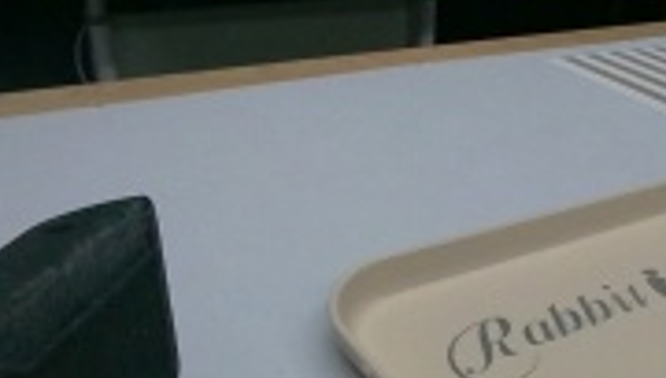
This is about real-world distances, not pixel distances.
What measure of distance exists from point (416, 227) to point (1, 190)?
0.180 metres

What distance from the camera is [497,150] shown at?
41.7 centimetres

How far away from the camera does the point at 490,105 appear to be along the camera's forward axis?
1.564 ft

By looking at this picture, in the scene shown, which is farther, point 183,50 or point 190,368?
point 183,50

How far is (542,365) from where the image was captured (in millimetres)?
246

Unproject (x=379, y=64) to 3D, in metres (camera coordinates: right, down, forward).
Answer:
(0.034, -0.085, 0.565)

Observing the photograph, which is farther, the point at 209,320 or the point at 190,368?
the point at 209,320

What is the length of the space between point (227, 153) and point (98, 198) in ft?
0.227

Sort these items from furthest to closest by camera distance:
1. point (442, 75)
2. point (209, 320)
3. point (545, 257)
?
point (442, 75) > point (545, 257) > point (209, 320)

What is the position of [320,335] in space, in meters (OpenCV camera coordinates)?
(-0.004, 0.049, 0.270)

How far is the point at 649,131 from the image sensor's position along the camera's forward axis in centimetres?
43.9

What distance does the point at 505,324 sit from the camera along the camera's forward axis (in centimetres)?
26.7

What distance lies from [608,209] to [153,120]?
0.247m

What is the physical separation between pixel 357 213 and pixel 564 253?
9.3 centimetres

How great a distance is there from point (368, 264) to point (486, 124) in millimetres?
196

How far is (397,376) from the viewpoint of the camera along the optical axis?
0.245 metres

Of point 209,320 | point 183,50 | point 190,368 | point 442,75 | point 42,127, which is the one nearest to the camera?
point 190,368

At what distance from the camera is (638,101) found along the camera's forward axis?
1.604 feet

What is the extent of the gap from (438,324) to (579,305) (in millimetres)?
53

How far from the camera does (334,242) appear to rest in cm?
32.8

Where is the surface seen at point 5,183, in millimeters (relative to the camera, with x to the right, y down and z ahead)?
(-139, -1, 383)

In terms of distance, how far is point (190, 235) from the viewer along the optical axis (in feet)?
1.107
